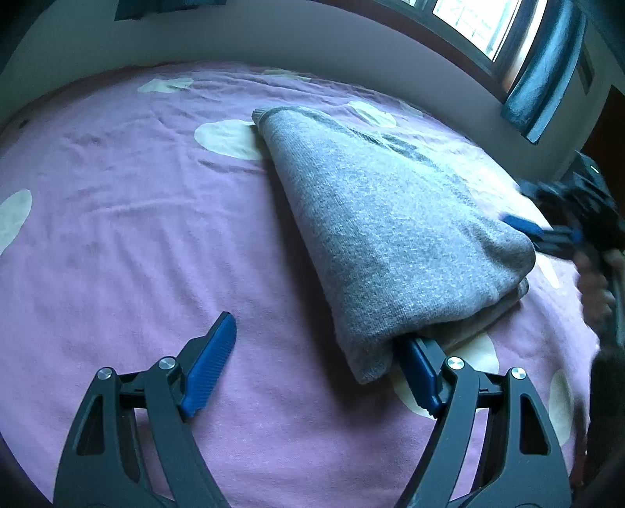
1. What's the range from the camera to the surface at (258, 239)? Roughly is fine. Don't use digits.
fifteen centimetres
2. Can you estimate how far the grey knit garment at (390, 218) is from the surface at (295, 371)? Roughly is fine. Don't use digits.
ten centimetres
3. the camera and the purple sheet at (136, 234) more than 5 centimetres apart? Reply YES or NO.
YES
